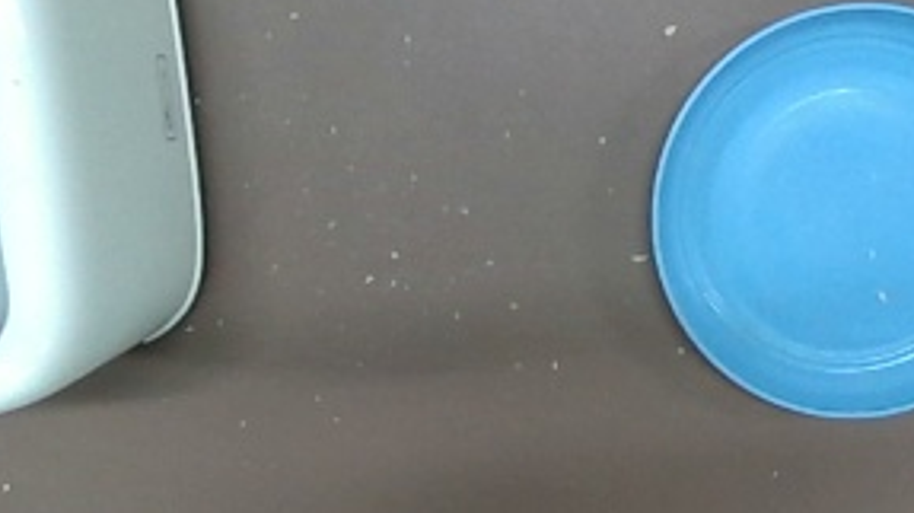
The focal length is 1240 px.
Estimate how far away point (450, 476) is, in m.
0.63
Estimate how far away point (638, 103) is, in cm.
59.6
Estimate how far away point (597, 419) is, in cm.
62.4
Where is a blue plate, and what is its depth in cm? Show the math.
Pixel: (858, 215)
Endpoints: (859, 4), (859, 415)
Apparent size = 415 - 4 = 411 px
Actual size ≈ 19.8 cm
Distance = focal length · actual size / apparent size = 1240 · 19.8 / 411 = 59.7 cm
